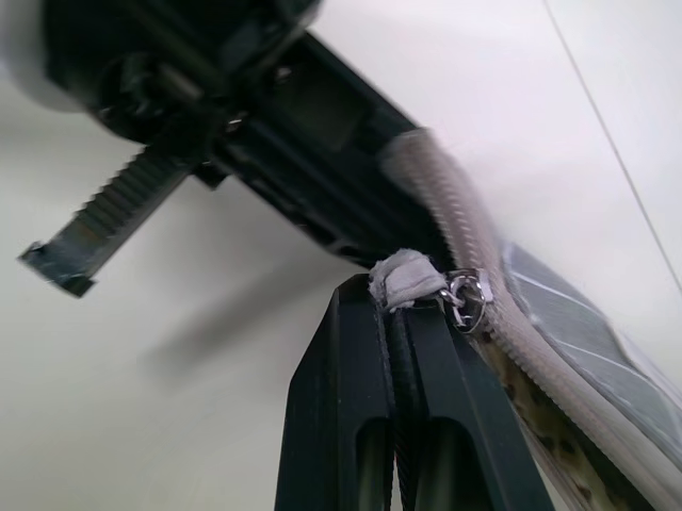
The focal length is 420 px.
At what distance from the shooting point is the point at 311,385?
0.064 metres

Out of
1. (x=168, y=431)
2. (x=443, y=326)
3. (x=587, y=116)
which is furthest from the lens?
(x=587, y=116)

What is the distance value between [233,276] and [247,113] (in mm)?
61

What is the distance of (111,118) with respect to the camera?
0.287 feet

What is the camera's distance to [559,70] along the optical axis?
25.1 cm

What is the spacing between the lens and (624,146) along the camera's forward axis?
24.5 cm

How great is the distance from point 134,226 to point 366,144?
0.053 metres

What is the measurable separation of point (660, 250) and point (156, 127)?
25.2cm

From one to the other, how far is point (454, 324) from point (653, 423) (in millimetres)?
44

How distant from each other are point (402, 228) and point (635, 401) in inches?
2.29

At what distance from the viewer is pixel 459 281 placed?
8.1cm

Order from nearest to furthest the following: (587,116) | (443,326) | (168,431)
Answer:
(443,326) < (168,431) < (587,116)

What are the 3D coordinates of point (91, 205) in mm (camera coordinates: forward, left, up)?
(86, 50, 10)

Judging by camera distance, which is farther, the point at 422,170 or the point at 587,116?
the point at 587,116

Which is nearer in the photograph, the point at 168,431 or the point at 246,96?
the point at 246,96

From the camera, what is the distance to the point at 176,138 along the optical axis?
3.47 inches

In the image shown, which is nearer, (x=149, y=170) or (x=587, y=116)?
(x=149, y=170)

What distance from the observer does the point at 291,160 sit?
3.51 inches

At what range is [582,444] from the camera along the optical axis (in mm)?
82

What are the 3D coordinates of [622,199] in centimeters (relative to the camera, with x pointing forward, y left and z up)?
(22.8, -15.7, 3.0)

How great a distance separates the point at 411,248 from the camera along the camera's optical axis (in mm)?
88

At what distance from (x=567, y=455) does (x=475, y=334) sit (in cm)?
3.2

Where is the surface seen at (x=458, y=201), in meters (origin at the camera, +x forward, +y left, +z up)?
(0.083, -0.024, 0.011)
